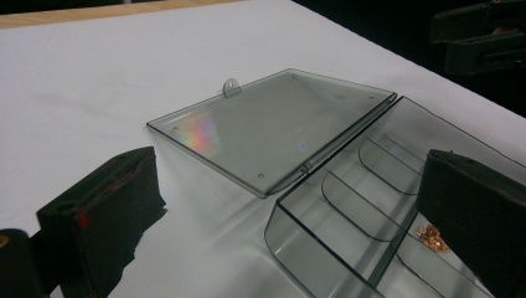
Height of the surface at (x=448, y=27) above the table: 100 millimetres
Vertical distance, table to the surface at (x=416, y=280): 0 millimetres
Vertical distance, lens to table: 154 millimetres
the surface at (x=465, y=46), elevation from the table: 104 millimetres
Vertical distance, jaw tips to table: 72 millimetres
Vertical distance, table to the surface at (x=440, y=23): 101 millimetres
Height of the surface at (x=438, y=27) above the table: 97 millimetres
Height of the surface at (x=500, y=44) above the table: 111 millimetres
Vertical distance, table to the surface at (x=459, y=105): 0 millimetres
